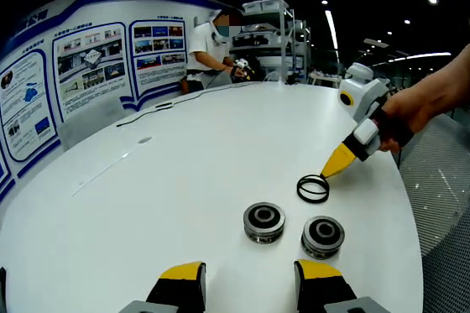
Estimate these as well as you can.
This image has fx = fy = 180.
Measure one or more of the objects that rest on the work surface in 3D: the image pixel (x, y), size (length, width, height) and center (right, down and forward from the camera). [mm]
- metal bearing wheel: [263, 222]; [39, 36, 22]; [29, 67, 166] mm

